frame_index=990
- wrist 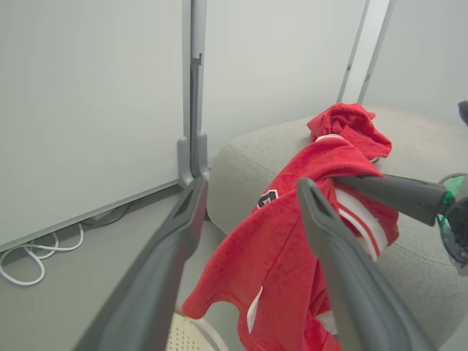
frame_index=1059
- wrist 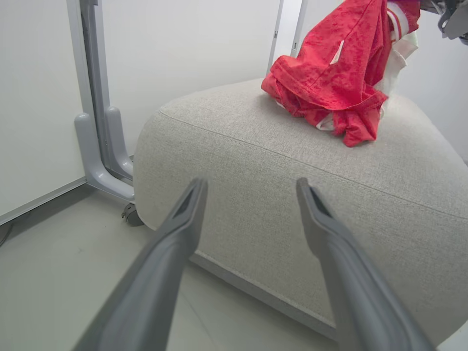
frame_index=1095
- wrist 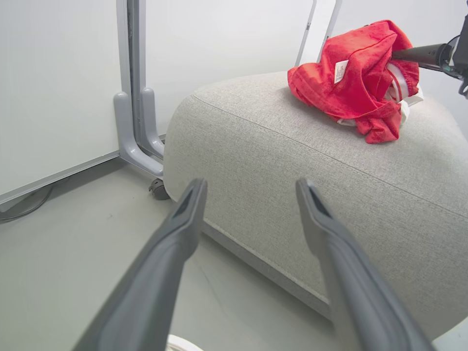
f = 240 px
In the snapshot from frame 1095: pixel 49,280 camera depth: 47 cm
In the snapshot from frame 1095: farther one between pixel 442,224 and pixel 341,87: pixel 341,87
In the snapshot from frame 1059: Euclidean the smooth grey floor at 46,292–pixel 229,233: 38 cm
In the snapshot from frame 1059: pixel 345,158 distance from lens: 29 cm
